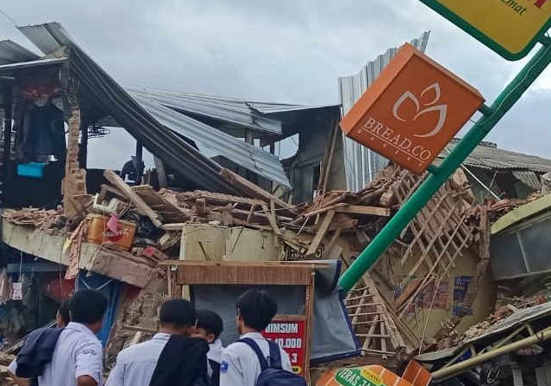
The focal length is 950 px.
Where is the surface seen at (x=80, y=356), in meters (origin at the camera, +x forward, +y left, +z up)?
(5.63, 1.09, -0.93)

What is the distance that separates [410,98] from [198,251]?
4.77m

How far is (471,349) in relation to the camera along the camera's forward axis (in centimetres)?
1271

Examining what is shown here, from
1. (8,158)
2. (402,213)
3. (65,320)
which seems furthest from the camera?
(8,158)

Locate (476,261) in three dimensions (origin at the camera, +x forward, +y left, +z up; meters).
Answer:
(15.96, -3.42, -1.17)

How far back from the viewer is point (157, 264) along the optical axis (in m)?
13.2

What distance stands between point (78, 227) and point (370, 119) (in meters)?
5.79

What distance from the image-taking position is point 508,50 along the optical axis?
9.36 metres

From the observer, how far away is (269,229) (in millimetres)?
14438

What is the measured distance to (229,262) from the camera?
13.0 meters

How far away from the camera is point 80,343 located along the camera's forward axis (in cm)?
571

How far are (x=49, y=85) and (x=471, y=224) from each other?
8062 millimetres

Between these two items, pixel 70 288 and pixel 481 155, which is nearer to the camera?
pixel 70 288

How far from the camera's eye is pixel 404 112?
392 inches

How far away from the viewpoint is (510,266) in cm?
1572

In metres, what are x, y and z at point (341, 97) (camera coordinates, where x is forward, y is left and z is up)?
(19.66, -1.37, 1.96)

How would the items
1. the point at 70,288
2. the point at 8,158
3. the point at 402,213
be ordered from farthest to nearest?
the point at 8,158, the point at 70,288, the point at 402,213

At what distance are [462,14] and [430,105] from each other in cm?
134

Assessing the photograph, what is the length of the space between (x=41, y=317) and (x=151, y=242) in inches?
160

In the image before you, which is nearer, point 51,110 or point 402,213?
point 402,213

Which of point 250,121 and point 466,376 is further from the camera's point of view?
point 250,121

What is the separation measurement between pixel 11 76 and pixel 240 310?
14.2 meters

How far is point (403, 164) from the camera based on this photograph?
10.3 metres
